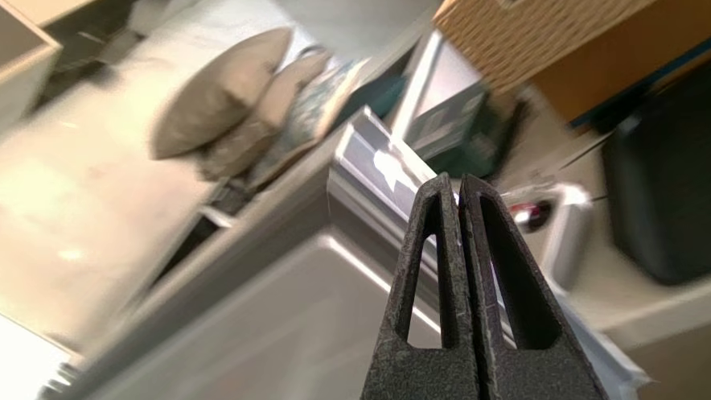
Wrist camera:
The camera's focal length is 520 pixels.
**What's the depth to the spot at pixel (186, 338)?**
479 millimeters

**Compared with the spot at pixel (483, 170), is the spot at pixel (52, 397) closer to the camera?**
Yes

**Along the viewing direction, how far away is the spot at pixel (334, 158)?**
352 millimeters

